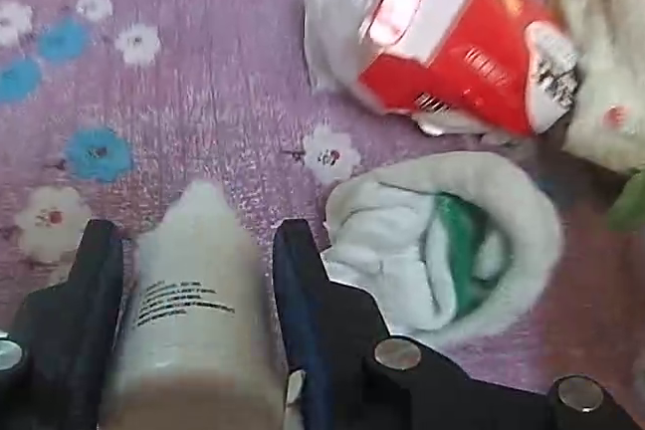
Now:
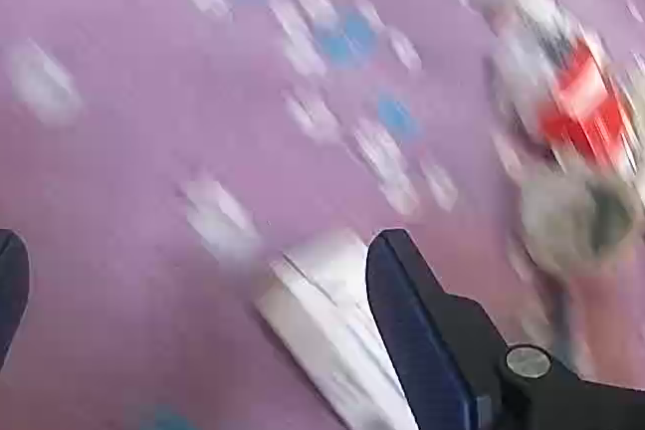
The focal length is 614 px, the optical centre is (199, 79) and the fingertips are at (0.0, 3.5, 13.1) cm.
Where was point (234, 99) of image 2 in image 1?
out of view
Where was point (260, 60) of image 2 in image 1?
out of view
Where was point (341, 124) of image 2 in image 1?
out of view
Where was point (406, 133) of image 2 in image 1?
[104, 174]
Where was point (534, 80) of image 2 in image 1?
[339, 21]
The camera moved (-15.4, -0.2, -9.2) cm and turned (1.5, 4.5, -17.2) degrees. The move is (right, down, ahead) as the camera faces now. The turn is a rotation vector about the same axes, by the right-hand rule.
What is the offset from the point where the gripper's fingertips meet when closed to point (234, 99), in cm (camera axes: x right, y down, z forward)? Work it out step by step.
Same point in image 1: out of view, so can't triangulate
Depth by eye ~ 25.3 cm
Right of the camera = (x - centre x) * depth / focal length = (234 - 199) * 25.3 / 614 = 1.4 cm
Down from the camera = (y - centre y) * depth / focal length = (99 - 79) * 25.3 / 614 = 0.8 cm
Offset = (right, down, depth) - fingertips = (1.4, 0.8, 25.3) - (0.0, 3.5, 13.1) = (1.4, -2.7, 12.2) cm
If I closed now, would that point be between the fingertips? no
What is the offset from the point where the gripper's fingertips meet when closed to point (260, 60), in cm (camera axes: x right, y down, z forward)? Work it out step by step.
Same point in image 1: out of view, so can't triangulate
Depth by eye ~ 27.6 cm
Right of the camera = (x - centre x) * depth / focal length = (260 - 199) * 27.6 / 614 = 2.7 cm
Down from the camera = (y - centre y) * depth / focal length = (60 - 79) * 27.6 / 614 = -0.9 cm
Offset = (right, down, depth) - fingertips = (2.7, -0.9, 27.6) - (0.0, 3.5, 13.1) = (2.7, -4.4, 14.5) cm
If I closed now, would that point be between the fingertips? no
